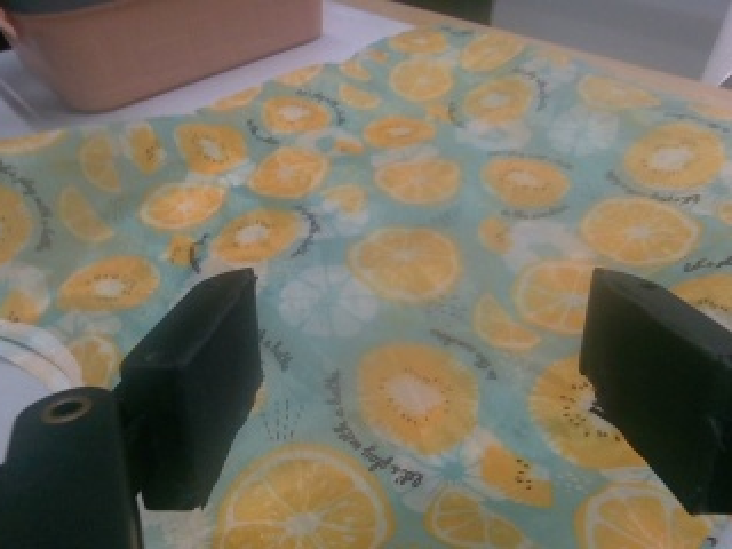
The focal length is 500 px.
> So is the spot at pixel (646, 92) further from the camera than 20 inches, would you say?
no
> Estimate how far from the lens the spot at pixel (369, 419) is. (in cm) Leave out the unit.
17.6
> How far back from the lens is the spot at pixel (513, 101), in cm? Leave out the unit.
32.7
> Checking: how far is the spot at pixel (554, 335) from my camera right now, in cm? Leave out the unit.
20.1
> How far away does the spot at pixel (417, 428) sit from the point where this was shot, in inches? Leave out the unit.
6.9
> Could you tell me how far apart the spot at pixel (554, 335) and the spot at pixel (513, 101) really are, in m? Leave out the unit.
0.189
